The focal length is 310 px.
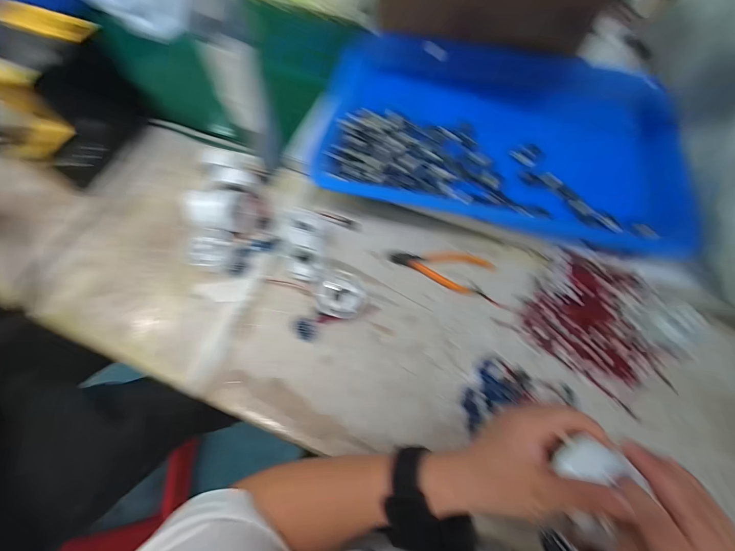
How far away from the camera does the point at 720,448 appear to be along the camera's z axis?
0.30 m

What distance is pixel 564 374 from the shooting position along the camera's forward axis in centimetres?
35.0

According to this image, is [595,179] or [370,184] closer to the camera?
[370,184]

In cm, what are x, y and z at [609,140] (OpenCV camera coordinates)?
(41.7, -23.2, 53.9)

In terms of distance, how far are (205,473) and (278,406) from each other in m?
0.93

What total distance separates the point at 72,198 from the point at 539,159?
689mm

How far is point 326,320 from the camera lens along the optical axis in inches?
14.94

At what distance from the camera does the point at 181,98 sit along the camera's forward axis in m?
0.49

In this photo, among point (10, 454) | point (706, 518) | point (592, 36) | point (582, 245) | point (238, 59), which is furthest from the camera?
point (592, 36)

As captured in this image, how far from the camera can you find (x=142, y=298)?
1.296 ft

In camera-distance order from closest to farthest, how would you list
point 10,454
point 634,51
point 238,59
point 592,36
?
point 238,59 < point 10,454 < point 634,51 < point 592,36

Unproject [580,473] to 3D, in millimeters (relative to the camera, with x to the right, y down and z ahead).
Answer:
(142, 132, 208)

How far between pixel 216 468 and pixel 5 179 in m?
0.97

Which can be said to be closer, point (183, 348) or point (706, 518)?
point (706, 518)

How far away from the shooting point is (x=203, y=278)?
1.332 feet

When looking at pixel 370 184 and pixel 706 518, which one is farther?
pixel 370 184

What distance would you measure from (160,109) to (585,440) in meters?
0.66

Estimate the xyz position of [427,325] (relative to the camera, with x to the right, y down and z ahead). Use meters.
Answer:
(0.072, 0.061, 0.380)

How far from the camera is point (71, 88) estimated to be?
40.1cm

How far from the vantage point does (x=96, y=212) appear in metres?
0.45

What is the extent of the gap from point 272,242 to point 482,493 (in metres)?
0.35

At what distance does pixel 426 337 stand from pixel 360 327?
79 mm

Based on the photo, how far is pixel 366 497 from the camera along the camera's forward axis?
0.809 feet
